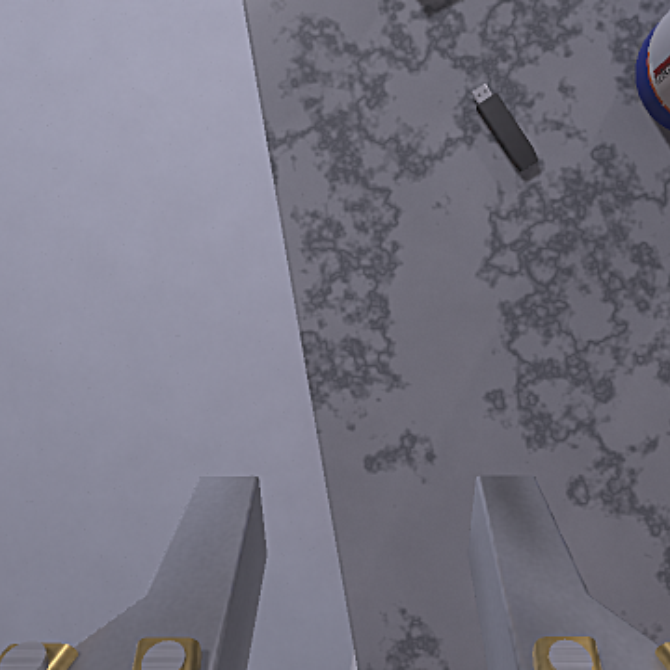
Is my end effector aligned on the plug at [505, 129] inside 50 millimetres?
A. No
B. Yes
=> A
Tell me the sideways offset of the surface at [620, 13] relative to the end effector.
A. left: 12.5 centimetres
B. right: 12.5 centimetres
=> B
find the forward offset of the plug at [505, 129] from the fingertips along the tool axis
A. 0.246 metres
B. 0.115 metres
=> A
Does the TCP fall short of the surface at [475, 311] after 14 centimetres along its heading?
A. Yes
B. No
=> A
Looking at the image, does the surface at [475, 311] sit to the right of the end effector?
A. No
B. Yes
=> B
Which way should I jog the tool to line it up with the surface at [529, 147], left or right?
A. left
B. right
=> B
